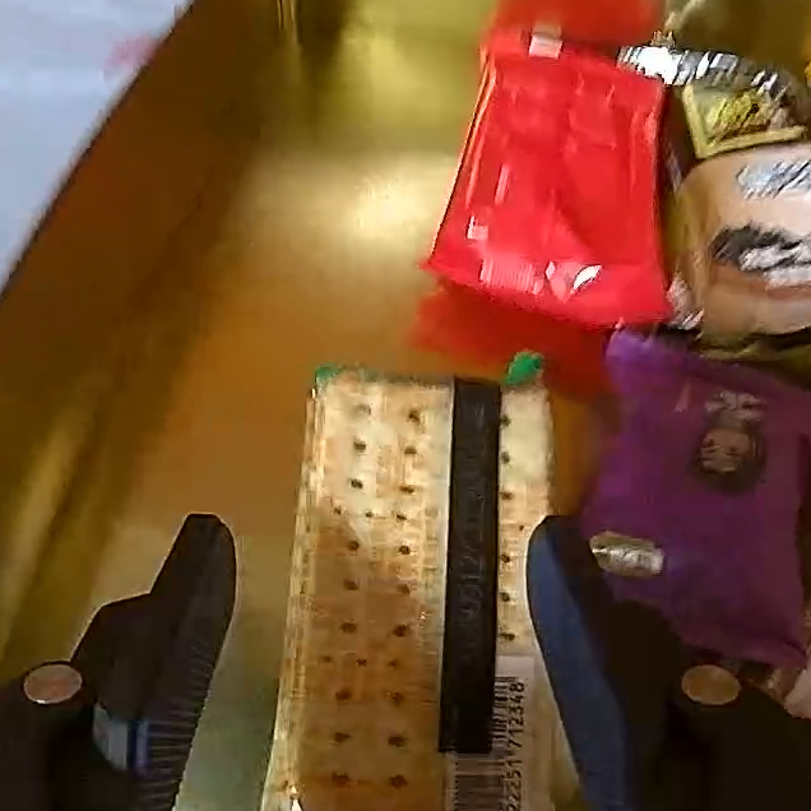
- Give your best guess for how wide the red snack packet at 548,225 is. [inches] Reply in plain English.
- Around 2.0 inches, I'd say.
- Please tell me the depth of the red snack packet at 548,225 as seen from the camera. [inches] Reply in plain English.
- About 7.4 inches from the camera.
